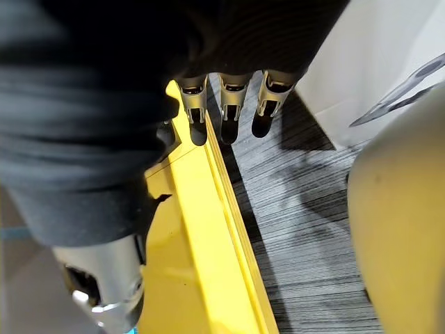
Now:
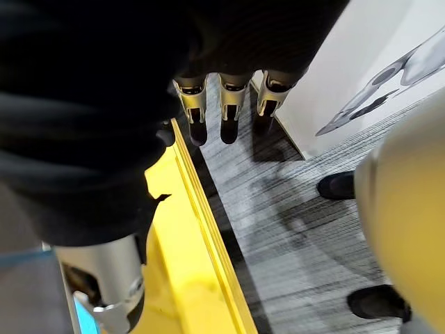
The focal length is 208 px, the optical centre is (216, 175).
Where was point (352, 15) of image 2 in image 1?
[396, 11]
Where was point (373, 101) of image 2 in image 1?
[415, 93]
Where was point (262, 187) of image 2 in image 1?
[288, 176]
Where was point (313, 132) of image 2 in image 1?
[347, 123]
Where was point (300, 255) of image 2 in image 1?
[322, 246]
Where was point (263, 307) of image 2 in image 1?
[280, 291]
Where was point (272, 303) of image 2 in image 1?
[289, 288]
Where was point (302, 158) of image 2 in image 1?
[333, 148]
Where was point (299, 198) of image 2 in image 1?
[326, 189]
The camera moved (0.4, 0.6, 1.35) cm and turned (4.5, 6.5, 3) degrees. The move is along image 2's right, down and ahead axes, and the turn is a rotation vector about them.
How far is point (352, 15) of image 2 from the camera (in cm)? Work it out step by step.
Match in image 1: (396, 11)
Lens distortion: too large to triangulate
Depth by eye ~ 14.0 cm
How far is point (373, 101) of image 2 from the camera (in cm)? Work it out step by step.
Match in image 1: (415, 93)
Lens distortion: too large to triangulate
Depth by eye ~ 31.1 cm
